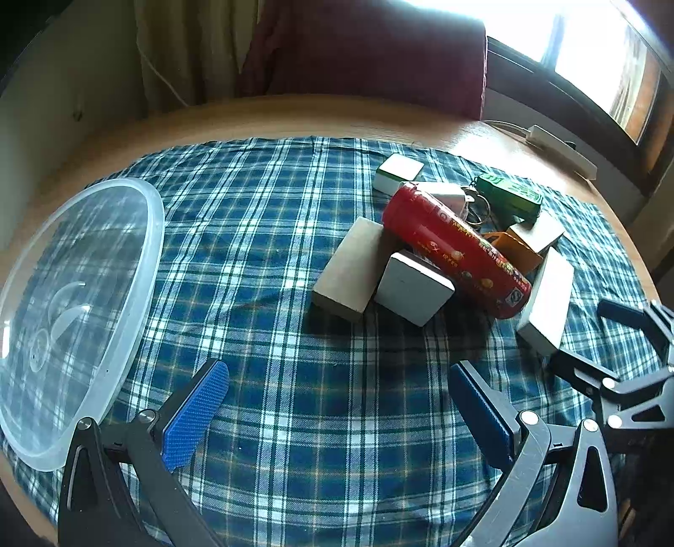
> Tell me how far into the scene the checked tablecloth at (261, 260) sits, measured from the camera. Tell me briefly.
Around 15.7 centimetres.
> Pixel (527, 185) and the green-topped box at (399, 173): which of them is farther from the lens? Tell me briefly.
Pixel (527, 185), it's more distant.
> Pixel (152, 413) or pixel (365, 156): which one is nearer the camera? Tell me briefly.
Pretty sure it's pixel (152, 413).
> Find the distance between pixel (208, 365) and the camera. Tell me briefly.
It's roughly 9.4 centimetres from the lens.
> Quick one: depth of pixel (418, 391)? Tell me briefly.
Around 11.7 centimetres.
> What is the distance between the camera and pixel (439, 256)? Tell me briefly.
Estimated at 12.1 centimetres.
